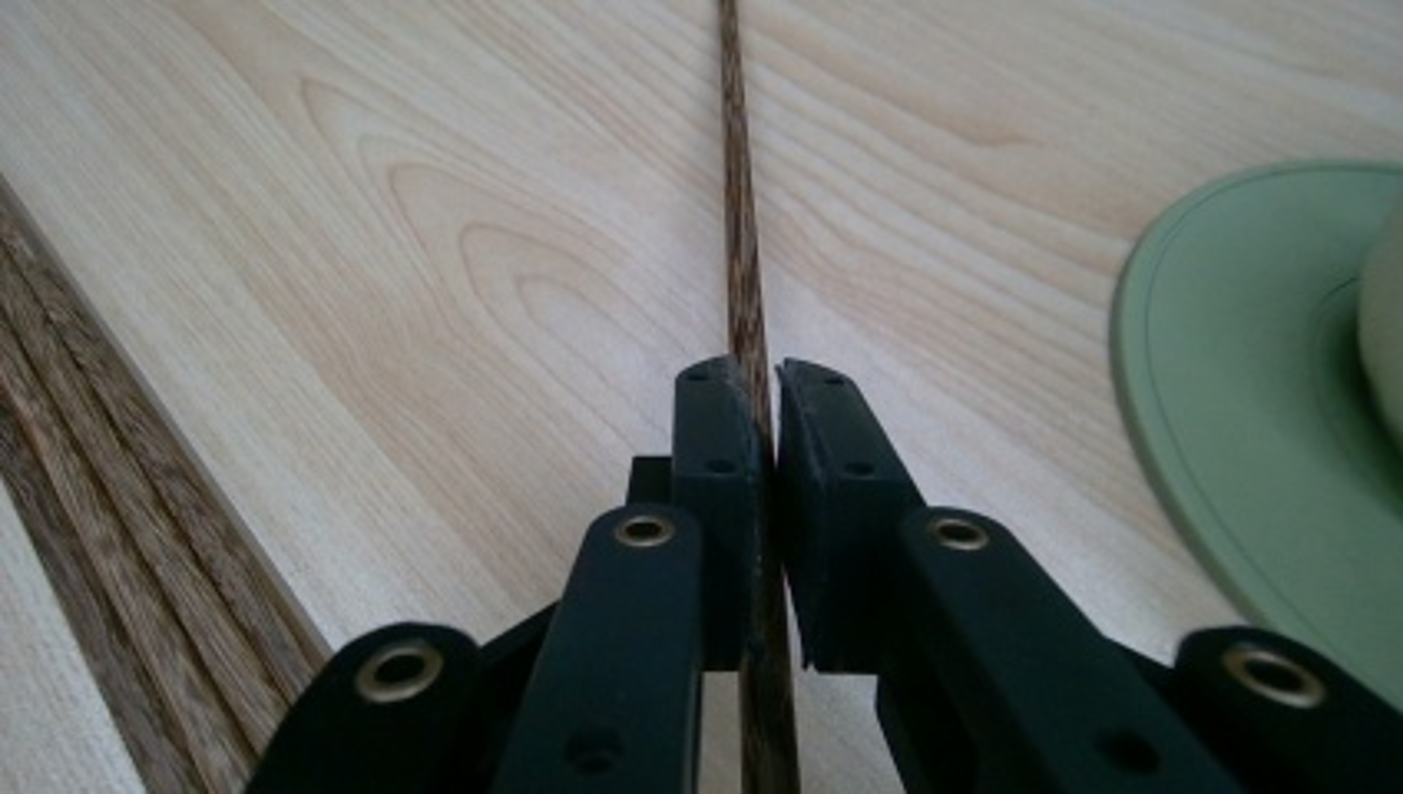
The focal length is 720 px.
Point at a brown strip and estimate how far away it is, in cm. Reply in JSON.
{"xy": [100, 497], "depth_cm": 12.9}
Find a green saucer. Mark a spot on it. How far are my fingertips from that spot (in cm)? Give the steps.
Where the fingertips would meet: at (757, 438), depth ≈ 11.2 cm
Green saucer: at (1259, 431), depth ≈ 14.3 cm
Ahead = object depth − fingertip depth = 14.3 − 11.2 = 3.1 cm
Right of the fingertips ≈ 10.3 cm
Down from the fingertips ≈ 0.1 cm
Straight-line distance = √(ahead² + right² + down²) = √(3.1² + 10.3² + 0.1²) = 10.8 cm
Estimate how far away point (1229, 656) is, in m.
0.058
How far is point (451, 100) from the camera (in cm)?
19.5
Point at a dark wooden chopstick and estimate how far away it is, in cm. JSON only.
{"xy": [739, 200], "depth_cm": 17.2}
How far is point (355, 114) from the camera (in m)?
0.191
